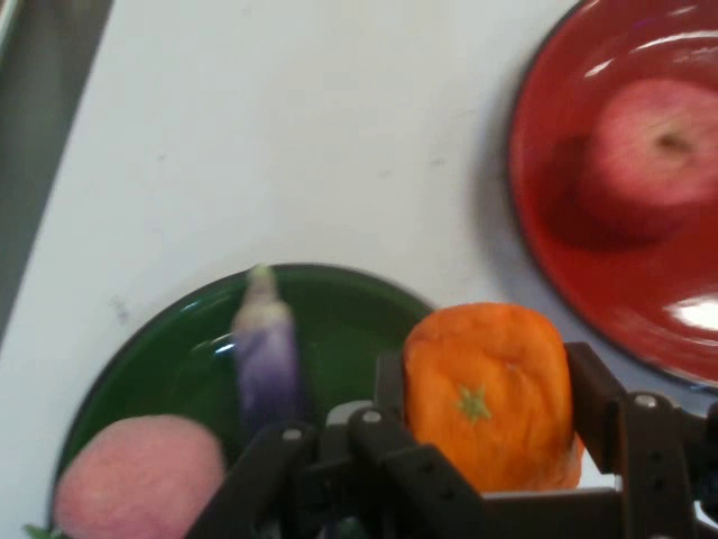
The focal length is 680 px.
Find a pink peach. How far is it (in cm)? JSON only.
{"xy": [137, 477], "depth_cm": 29.0}
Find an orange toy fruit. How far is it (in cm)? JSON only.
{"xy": [490, 395], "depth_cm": 16.0}
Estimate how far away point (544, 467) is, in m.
0.155
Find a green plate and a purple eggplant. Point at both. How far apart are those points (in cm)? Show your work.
Green plate: pixel (348, 309), depth ≈ 35.0 cm
Purple eggplant: pixel (266, 357), depth ≈ 32.5 cm
Offset across the image ≈ 4.4 cm
Depth offset = 35.0 − 32.5 = 2.5 cm
Total distance = √(offset across the image² + depth offset²) = √(4.4² + 2.5²) = 5.1 cm
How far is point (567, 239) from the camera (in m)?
0.359
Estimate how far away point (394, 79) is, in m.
0.399
